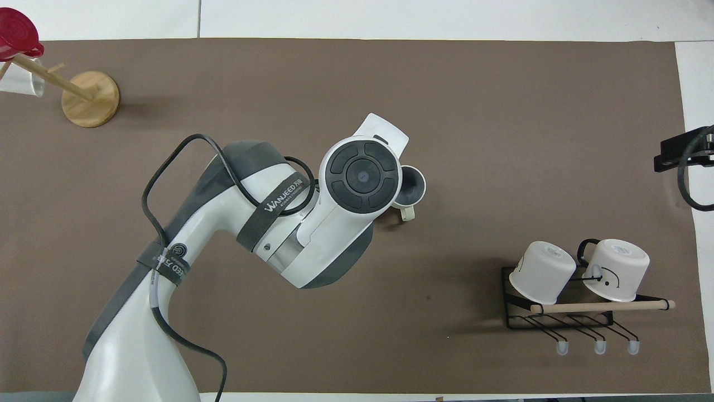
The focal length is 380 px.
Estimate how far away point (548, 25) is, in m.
0.909
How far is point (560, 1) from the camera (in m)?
0.914
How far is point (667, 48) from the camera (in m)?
0.891
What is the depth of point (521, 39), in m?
0.898
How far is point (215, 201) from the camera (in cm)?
36.9
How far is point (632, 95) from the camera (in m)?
0.882
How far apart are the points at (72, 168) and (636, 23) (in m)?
1.366
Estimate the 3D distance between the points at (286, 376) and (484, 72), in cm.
80.9
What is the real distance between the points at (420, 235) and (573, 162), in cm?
38.9
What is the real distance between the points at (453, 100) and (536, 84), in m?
0.197
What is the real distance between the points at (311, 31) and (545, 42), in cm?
54.9
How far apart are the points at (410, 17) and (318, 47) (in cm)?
23.2
